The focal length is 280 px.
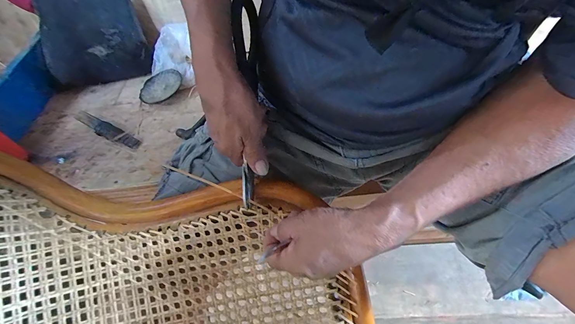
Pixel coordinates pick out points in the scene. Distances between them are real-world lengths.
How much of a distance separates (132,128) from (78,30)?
0.750ft

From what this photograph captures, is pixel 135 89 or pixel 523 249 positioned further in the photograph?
pixel 135 89

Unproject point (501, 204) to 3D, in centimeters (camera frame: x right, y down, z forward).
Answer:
(19.3, 3.9, 24.8)

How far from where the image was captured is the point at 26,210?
325mm

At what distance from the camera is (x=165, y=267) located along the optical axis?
0.337m

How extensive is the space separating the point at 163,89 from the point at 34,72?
0.255 meters

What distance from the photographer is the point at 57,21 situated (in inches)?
21.37

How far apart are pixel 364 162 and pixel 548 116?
15.3 centimetres

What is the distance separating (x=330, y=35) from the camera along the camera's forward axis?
224 mm

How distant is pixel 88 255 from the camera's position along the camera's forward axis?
1.093 feet

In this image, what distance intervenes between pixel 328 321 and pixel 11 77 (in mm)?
716

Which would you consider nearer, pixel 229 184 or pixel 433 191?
pixel 433 191

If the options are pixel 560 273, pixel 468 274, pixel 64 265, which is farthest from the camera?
pixel 468 274

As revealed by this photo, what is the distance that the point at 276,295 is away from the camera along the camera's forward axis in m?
0.334

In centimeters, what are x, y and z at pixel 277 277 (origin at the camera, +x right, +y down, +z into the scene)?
(-1.2, 14.1, 33.5)

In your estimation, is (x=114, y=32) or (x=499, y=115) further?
(x=114, y=32)

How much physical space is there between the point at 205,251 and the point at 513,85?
0.357 metres

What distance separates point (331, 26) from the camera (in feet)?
0.721

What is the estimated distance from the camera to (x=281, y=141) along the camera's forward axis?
34.6 centimetres

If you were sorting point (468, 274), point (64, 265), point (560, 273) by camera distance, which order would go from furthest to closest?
1. point (468, 274)
2. point (64, 265)
3. point (560, 273)

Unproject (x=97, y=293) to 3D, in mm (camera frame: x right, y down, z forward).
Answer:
(-225, 156, 326)

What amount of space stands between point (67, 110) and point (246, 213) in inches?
20.64

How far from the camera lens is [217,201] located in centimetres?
34.4
